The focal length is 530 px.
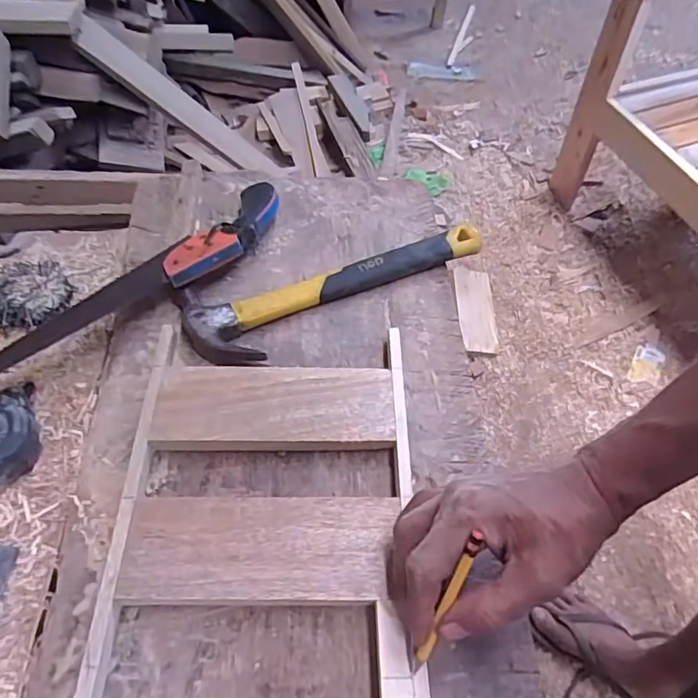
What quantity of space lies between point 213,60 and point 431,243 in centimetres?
139.5

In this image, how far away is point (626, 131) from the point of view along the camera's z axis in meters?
1.513

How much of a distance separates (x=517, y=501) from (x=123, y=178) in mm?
655

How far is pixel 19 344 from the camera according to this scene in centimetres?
46.8

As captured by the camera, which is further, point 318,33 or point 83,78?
point 318,33

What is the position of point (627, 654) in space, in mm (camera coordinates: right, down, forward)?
(497, 545, 969)

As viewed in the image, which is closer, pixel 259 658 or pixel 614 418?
pixel 259 658

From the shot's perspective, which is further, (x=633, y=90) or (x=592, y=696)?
(x=633, y=90)

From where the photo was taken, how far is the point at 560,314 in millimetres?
1517

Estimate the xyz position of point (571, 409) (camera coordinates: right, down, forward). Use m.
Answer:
(0.563, 0.153, 1.362)

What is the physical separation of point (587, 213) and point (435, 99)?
76.2 centimetres

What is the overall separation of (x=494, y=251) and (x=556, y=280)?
0.202 m

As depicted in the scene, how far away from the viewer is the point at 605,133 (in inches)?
60.43

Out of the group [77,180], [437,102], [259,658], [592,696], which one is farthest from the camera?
[437,102]

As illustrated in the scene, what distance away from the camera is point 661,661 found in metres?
0.910

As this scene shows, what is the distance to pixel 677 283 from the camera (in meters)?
1.581

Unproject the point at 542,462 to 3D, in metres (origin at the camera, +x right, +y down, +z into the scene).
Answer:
(0.460, 0.268, 1.278)

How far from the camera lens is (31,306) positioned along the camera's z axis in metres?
0.535

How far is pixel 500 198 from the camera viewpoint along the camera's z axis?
1.768 m

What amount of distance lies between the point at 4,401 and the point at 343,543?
31.6 centimetres

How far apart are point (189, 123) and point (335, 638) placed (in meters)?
1.158

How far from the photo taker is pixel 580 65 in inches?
92.37

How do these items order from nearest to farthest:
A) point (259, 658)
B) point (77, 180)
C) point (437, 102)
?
point (259, 658)
point (77, 180)
point (437, 102)
